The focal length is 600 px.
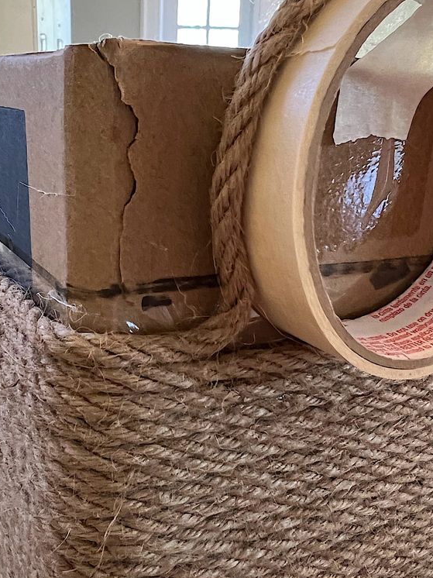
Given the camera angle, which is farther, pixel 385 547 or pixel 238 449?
pixel 385 547

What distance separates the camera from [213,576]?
1.40 ft

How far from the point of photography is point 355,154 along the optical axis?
40 centimetres

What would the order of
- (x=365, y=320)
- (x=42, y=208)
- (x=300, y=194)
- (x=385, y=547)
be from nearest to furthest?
(x=300, y=194) < (x=42, y=208) < (x=365, y=320) < (x=385, y=547)

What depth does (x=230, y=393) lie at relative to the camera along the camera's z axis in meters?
0.39

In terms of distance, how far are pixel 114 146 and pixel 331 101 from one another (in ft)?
0.39

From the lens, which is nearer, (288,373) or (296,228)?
(296,228)

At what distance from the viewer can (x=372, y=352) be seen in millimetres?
354

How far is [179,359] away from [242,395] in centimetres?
6

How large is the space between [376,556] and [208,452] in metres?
0.22

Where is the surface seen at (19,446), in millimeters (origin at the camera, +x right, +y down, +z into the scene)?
(-137, 110, 428)

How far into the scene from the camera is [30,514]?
0.42m

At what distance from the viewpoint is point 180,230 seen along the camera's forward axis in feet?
1.18

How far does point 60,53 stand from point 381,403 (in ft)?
1.10

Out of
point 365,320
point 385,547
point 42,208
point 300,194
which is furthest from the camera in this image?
point 385,547

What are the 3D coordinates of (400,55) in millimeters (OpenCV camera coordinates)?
(115, -146, 370)

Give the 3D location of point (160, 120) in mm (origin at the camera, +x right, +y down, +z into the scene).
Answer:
(-31, -94, 335)

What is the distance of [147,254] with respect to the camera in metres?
0.35

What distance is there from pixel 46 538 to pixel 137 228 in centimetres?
21

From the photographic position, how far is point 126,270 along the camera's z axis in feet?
1.15

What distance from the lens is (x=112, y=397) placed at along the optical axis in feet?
1.16

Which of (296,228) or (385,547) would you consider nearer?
(296,228)

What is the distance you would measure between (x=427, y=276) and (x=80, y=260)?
0.27 meters
